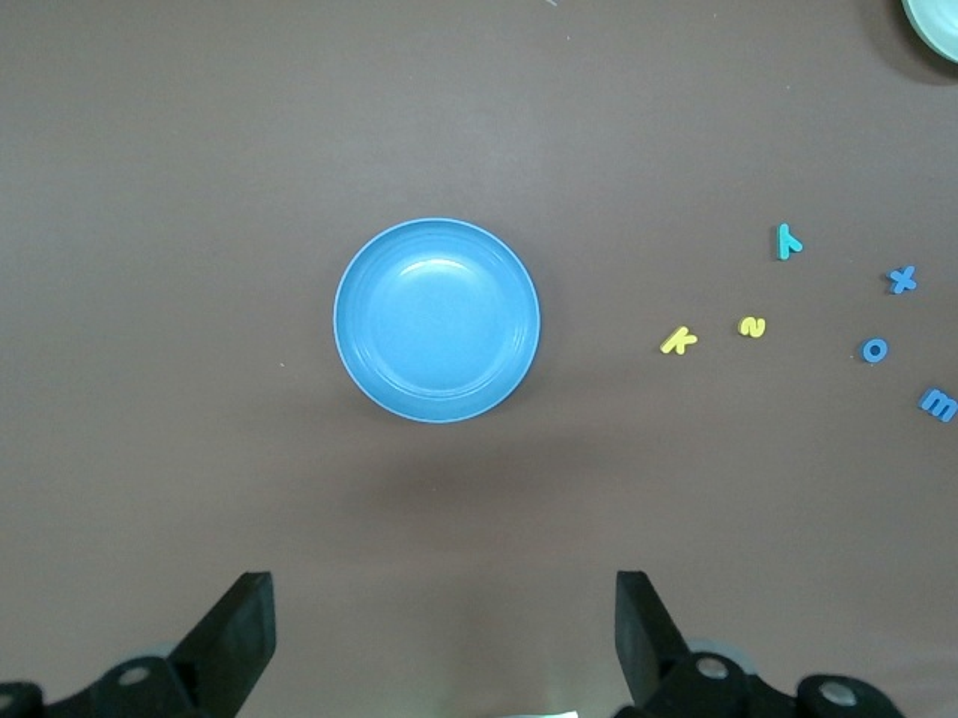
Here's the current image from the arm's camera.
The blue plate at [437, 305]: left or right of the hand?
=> Left
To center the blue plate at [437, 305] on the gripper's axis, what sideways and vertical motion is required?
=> Left: 3.5 cm, then up: 8.5 cm
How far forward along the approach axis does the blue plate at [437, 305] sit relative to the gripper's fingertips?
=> 41.5 cm
